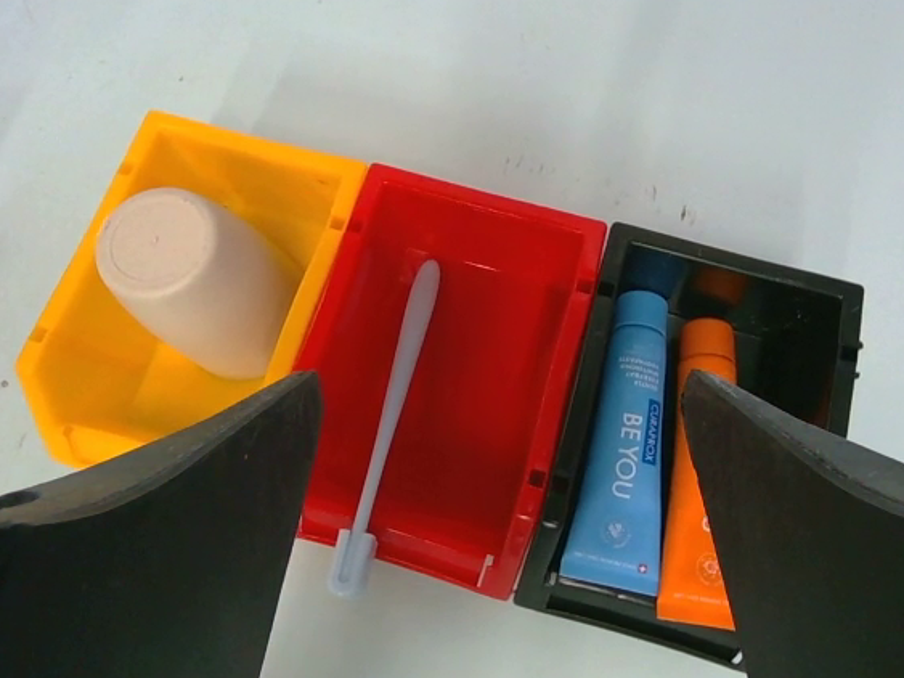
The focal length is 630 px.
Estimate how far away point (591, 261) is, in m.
0.292
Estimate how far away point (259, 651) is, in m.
0.113
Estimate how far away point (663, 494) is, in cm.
30.9
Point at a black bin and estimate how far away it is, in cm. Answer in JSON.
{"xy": [795, 318], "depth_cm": 31.6}
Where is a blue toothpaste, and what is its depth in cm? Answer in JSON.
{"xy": [614, 550], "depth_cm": 28.4}
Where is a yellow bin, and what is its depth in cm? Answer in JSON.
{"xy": [106, 389], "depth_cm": 32.7}
